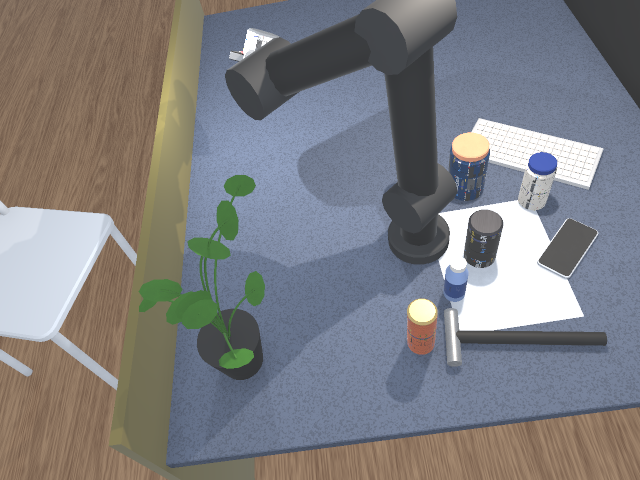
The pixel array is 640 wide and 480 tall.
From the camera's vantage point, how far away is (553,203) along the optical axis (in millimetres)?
1165

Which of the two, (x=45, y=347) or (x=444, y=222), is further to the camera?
(x=45, y=347)

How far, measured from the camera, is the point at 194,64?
1.608m

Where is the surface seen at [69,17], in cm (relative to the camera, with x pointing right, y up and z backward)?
(-164.1, 145.7, -339.3)

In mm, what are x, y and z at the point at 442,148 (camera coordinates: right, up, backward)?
(310, 232, -1311)

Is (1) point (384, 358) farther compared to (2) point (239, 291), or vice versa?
(2) point (239, 291)

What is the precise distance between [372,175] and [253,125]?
39.8 centimetres

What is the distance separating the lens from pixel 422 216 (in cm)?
98.0

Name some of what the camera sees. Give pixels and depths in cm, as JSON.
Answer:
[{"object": "can", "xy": [421, 326], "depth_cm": 90.0}, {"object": "phone", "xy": [567, 248], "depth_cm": 108.3}]

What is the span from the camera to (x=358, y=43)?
0.768 meters

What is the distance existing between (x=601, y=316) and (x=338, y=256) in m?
0.538

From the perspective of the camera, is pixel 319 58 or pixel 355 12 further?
pixel 355 12

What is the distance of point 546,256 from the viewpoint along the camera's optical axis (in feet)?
3.539

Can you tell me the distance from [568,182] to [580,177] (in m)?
0.027

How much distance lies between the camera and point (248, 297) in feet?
3.064

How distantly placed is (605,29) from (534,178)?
2.060 feet

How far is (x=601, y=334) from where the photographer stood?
94.9 centimetres

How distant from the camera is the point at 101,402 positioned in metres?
1.774
